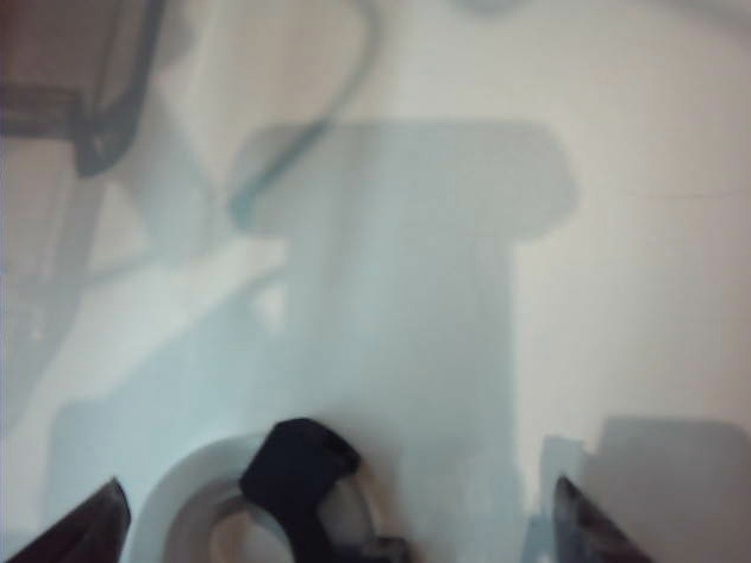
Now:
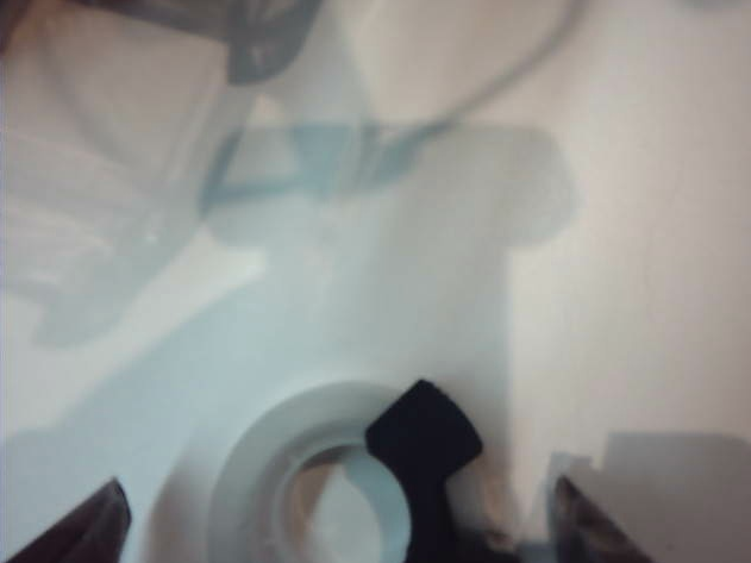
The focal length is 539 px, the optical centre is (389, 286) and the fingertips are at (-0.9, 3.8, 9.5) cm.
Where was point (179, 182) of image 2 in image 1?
[52, 278]
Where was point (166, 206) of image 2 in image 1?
[45, 302]
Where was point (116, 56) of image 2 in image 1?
out of view
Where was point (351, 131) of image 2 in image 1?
[192, 197]
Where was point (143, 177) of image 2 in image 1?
[21, 280]
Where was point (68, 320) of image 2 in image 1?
out of view
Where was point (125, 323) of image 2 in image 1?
[28, 415]
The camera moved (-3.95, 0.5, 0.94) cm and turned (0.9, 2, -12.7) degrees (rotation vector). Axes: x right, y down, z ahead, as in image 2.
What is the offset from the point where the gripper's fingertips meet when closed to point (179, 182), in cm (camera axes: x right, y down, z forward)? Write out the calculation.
Match in image 1: (52, 278)
Lens distortion: small
Corrected for the turn = (52, 278) rotated by (-0.9, -2, 12.7) degrees = (35, 209)
Shift in x = 35 - 179 = -144 px
Pixels from centre = 35 - 389 = -354 px
Depth = (focal length * move right - pixels from centre * move ahead) / shift = (539 * (-3.95) - (-354) * 0.94) / (-144) = (-2129.05 - (-332.76)) / (-144) = -1796.29 / (-144) = 12.5 cm
Right of the camera = (x - centre x) * depth / focal length = (179 - 389) * 12.5 / 539 = -4.9 cm
Down from the camera = (y - centre y) * depth / focal length = (182 - 286) * 12.5 / 539 = -2.4 cm
From the fingertips = (right, down, depth) - fingertips = (-4.9, -2.4, 12.5) - (-0.9, 3.8, 9.5) = (-4.0, -6.2, 3.0) cm
If I closed now, would that point be between the fingertips? no
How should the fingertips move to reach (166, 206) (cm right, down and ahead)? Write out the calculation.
Match in image 1: (45, 302)
Lens distortion: small
Corrected for the turn = (45, 302) rotated by (-0.9, -2, 12.7) degrees = (22, 231)
Shift in x = 22 - 166 = -144 px
Pixels from centre = 22 - 389 = -367 px
Depth = (focal length * move right - pixels from centre * move ahead) / shift = (539 * (-3.95) - (-367) * 0.94) / (-144) = (-2129.05 - (-344.98)) / (-144) = -1784.07 / (-144) = 12.4 cm
Right of the camera = (x - centre x) * depth / focal length = (166 - 389) * 12.4 / 539 = -5.1 cm
Down from the camera = (y - centre y) * depth / focal length = (206 - 286) * 12.4 / 539 = -1.8 cm
From the fingertips = (right, down, depth) - fingertips = (-5.1, -1.8, 12.4) - (-0.9, 3.8, 9.5) = (-4.2, -5.6, 2.9) cm
If I closed now, would that point be between the fingertips? no
